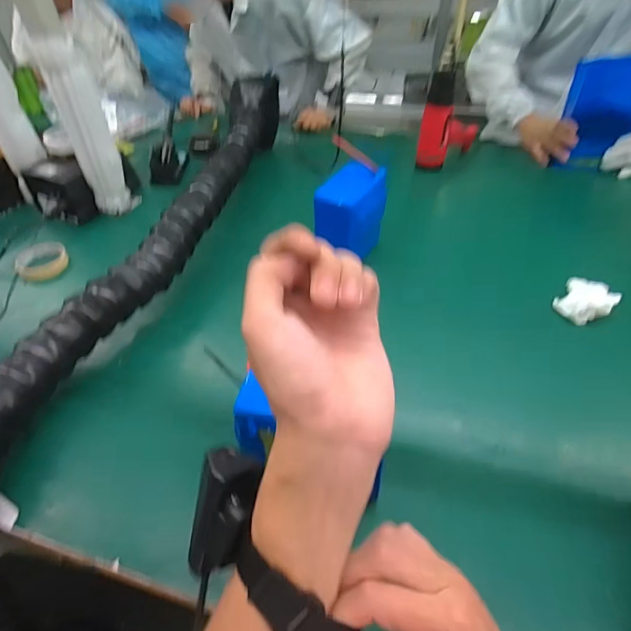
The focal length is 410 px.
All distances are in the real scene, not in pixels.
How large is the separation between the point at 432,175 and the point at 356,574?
1032 millimetres

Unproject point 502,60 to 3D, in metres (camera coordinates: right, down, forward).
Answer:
(0.490, -0.666, 1.071)

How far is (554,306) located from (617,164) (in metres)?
0.58

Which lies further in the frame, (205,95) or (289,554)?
(205,95)

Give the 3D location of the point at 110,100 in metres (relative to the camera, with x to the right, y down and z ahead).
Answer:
(-0.587, -0.614, 1.172)

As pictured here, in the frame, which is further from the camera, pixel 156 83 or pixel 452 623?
pixel 156 83

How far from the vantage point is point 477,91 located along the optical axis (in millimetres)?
1139

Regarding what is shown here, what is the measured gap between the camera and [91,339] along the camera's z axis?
57.5cm

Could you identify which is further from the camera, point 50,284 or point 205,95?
point 205,95

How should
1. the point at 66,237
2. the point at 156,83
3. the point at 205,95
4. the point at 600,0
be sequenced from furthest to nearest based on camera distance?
the point at 156,83 > the point at 205,95 > the point at 600,0 > the point at 66,237

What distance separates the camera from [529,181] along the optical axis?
1128 mm

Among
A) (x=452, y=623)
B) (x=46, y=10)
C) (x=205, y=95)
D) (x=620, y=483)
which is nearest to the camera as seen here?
(x=452, y=623)

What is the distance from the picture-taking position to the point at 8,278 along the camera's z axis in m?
0.74

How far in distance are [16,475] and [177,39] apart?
1.87 meters

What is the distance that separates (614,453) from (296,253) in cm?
50.0

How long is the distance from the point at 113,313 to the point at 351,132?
0.93 metres

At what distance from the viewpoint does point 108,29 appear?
1.47 meters

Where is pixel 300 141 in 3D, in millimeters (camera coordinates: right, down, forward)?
(-43, -510, 1202)

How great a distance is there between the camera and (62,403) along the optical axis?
545 millimetres

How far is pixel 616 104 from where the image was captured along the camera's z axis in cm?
93.2

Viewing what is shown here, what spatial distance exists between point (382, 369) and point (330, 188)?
0.50m

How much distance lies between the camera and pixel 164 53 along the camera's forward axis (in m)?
1.77

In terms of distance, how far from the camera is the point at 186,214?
0.70m
